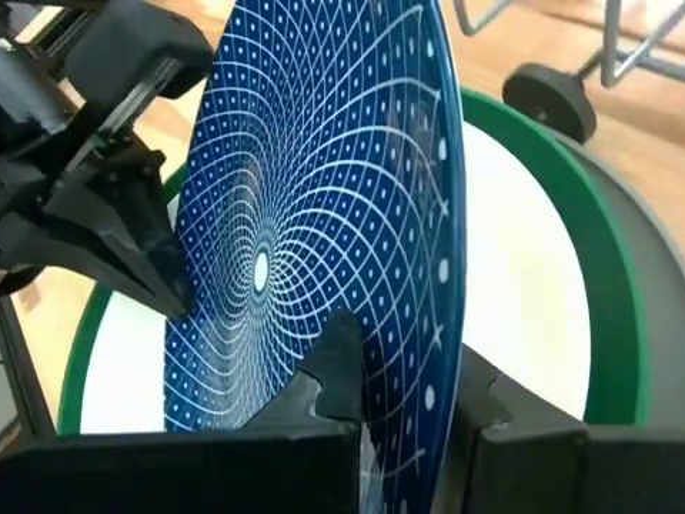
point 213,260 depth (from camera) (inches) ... 8
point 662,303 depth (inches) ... 6
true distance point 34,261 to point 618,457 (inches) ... 9
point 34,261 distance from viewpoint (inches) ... 8
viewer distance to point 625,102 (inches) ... 8
